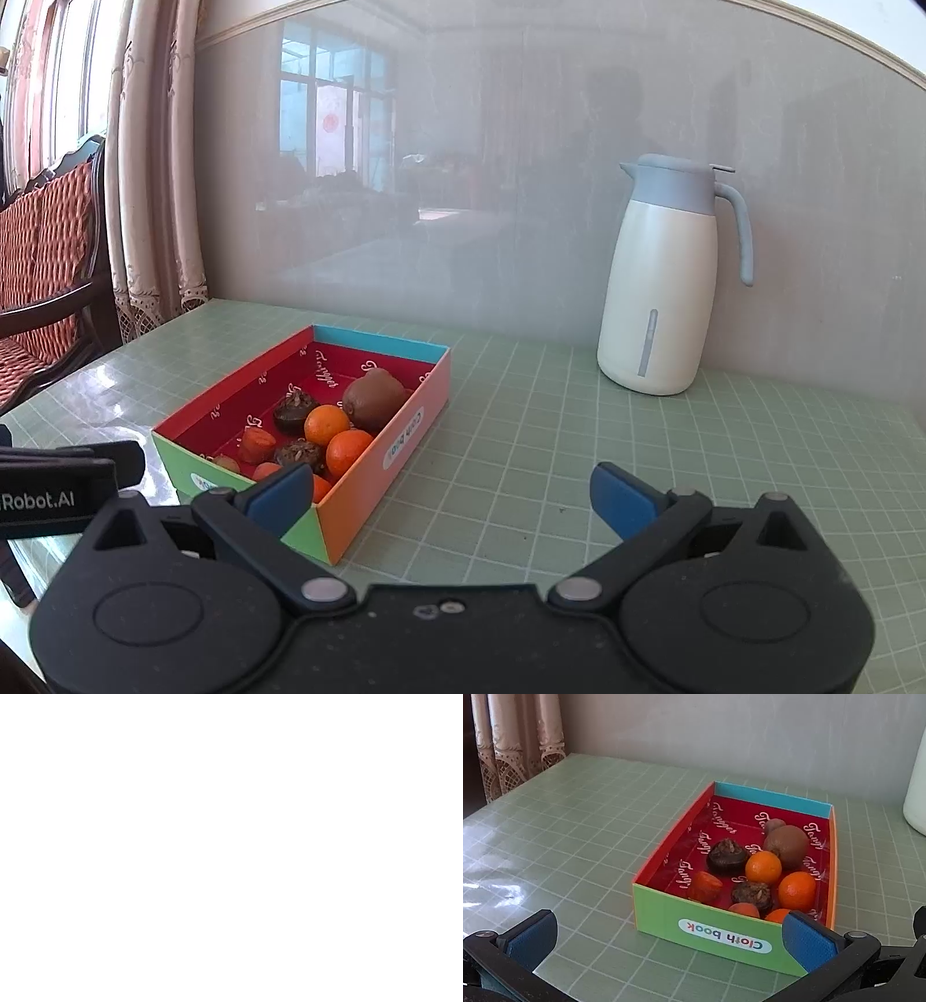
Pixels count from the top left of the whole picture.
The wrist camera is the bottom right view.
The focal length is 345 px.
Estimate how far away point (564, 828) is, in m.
0.453
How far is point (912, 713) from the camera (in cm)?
46.1
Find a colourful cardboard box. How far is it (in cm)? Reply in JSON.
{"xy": [719, 938], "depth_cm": 26.2}
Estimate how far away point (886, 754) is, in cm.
51.5
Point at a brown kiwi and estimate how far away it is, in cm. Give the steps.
Pixel: (786, 845)
Endpoints: (773, 830), (803, 859)
Size in the image = √((803 - 773)² + (859 - 830)²) = 42 px
Real size ≈ 4.6 cm
Depth = focal length · real size / size in the image = 345 · 4.6 / 42 = 37.8 cm
